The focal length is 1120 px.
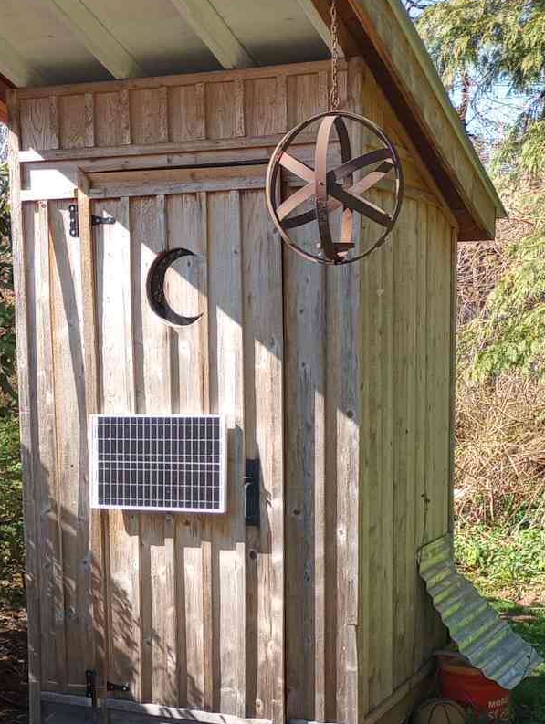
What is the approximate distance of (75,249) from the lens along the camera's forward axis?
5330 millimetres

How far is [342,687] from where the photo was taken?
4.76 meters

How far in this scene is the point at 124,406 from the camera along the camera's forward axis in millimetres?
5215

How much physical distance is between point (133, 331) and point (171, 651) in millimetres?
1481

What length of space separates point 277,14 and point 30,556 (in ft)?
8.85

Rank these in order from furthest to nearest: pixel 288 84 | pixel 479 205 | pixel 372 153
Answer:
1. pixel 479 205
2. pixel 288 84
3. pixel 372 153

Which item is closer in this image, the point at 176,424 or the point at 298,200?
the point at 298,200

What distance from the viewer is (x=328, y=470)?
15.9 ft

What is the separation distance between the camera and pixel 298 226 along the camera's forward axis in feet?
15.2

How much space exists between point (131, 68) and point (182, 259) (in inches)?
35.5

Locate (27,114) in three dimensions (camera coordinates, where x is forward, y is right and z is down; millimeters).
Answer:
(5489, -1145, -1141)

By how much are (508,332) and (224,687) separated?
224 inches

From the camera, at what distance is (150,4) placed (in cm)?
483

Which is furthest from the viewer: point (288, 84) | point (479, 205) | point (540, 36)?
point (540, 36)

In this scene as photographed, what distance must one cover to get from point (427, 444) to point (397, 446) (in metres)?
0.65

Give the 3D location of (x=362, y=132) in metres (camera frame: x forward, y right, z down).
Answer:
(4.96, 0.39, -0.96)

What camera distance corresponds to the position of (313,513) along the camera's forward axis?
4863 millimetres

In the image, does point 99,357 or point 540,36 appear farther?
point 540,36

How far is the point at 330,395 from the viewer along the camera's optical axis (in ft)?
15.9

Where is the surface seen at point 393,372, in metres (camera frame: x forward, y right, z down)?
(5.38, 0.58, 0.06)

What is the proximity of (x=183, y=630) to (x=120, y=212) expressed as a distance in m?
1.93

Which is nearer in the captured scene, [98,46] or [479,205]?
[98,46]

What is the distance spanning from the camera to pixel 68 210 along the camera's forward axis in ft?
17.6
